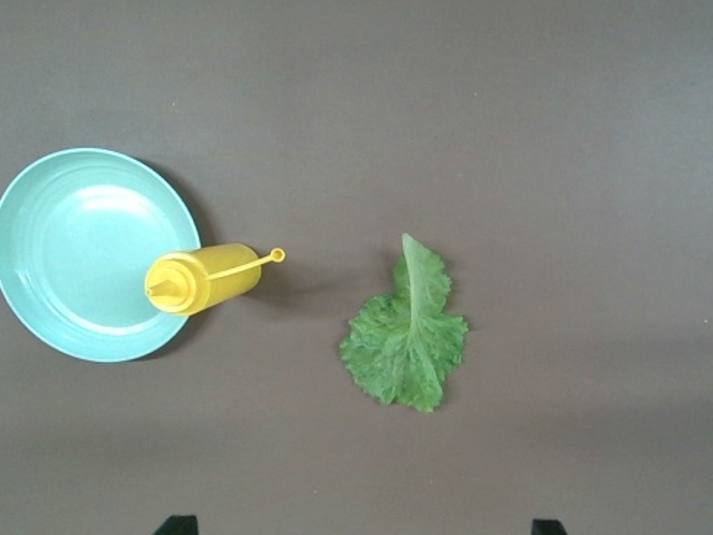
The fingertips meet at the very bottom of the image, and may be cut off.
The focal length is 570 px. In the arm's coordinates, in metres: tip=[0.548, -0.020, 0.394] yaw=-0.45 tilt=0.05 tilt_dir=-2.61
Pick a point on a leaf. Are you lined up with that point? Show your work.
Leaf: pixel (401, 346)
Spot straight below the gripper: (404, 324)
Error right in the picture ≈ -0.003 m
Error up in the picture ≈ -0.021 m
Picture right, in the arm's axes = (cos(yaw), sin(yaw)) = (cos(-0.45), sin(-0.45)) = (0.900, -0.435)
Picture up, in the arm's axes = (-sin(yaw), cos(yaw)) = (0.435, 0.900)
Move = error right × picture right + error up × picture up = -0.003 × (0.900, -0.435) + (-0.021) × (0.435, 0.900) = (-0.012, -0.018) m
New position = tip + move = (0.548, -0.020) + (-0.012, -0.018) = (0.536, -0.038) m
Distance to move = √((-0.012)² + (-0.018)²) = 0.022 m
Lined up (within 0.02 m)? 0.022 ≥ 0.02, so no
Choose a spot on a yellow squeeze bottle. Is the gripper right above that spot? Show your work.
Yellow squeeze bottle: pixel (188, 280)
Spot straight below the gripper: (404, 324)
Error right in the picture ≈ -0.149 m
Error up in the picture ≈ 0.056 m
Picture right, in the arm's axes = (cos(yaw), sin(yaw)) = (cos(-0.45), sin(-0.45)) = (0.900, -0.435)
Picture up, in the arm's axes = (-sin(yaw), cos(yaw)) = (0.435, 0.900)
Move = error right × picture right + error up × picture up = -0.149 × (0.900, -0.435) + 0.056 × (0.435, 0.900) = (-0.110, 0.115) m
New position = tip + move = (0.548, -0.020) + (-0.110, 0.115) = (0.438, 0.095) m
Distance to move = √((-0.110)² + 0.115²) = 0.159 m
Lined up (within 0.02 m)? 0.159 ≥ 0.02, so no
